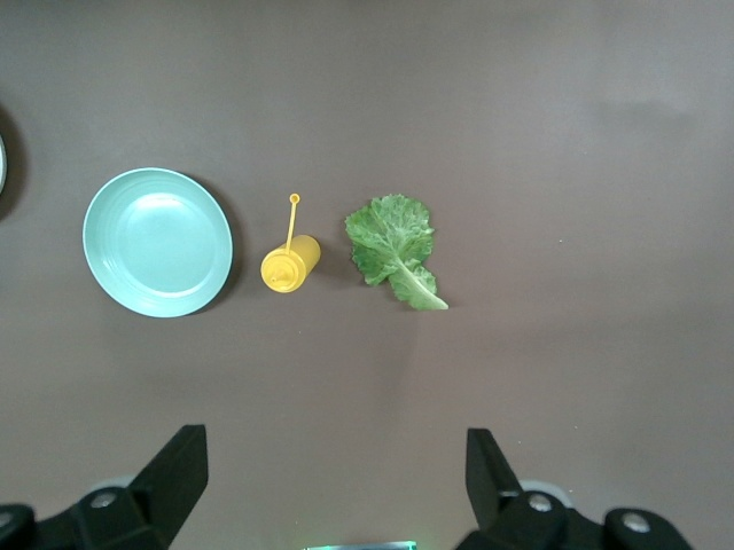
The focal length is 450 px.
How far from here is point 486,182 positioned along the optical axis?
0.590m

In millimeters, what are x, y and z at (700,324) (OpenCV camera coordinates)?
(470, 68, 625)

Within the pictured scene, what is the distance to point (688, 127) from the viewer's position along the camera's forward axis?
573mm

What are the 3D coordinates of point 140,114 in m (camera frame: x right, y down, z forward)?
(-0.299, -0.213, 0.575)

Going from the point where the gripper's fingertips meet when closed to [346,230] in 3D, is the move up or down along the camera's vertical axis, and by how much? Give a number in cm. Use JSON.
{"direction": "up", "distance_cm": 12.2}

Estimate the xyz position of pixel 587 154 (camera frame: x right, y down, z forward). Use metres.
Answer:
(0.287, -0.162, 0.581)

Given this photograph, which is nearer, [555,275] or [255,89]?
[255,89]

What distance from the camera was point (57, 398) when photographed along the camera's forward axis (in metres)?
0.656

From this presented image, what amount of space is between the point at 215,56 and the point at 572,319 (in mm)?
595

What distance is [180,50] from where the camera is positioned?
559mm

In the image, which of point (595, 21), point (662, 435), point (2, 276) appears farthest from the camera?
point (662, 435)

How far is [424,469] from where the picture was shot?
673mm

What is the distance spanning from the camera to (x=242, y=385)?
2.128 ft

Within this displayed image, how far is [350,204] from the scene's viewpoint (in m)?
0.597

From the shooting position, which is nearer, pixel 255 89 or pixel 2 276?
pixel 255 89

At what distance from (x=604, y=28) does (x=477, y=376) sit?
1.594 ft

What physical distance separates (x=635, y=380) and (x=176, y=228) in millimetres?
687

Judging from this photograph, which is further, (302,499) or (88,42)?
(302,499)

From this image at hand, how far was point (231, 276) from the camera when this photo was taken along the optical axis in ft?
2.024

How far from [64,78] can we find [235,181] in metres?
0.252

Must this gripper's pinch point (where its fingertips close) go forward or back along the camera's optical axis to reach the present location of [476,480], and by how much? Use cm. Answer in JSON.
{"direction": "back", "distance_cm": 3.0}

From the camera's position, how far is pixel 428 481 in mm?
677

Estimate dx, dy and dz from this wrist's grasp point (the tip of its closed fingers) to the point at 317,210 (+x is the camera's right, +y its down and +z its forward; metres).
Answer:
(-0.060, -0.150, 0.435)

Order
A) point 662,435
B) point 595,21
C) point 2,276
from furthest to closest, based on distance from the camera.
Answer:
point 662,435, point 2,276, point 595,21

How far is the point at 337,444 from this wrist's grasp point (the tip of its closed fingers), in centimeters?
53.9

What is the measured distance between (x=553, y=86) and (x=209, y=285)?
52.2cm

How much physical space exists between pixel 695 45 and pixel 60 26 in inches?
31.50
